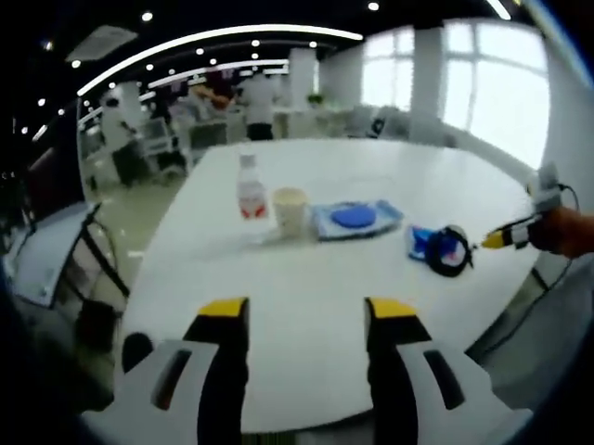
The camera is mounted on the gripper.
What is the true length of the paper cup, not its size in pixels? around 3.9 inches
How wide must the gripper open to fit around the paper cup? around 2.1 inches
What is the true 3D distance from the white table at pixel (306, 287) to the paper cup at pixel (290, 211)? around 5.4 inches
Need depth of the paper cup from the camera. around 14.0 inches
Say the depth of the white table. around 11.7 inches
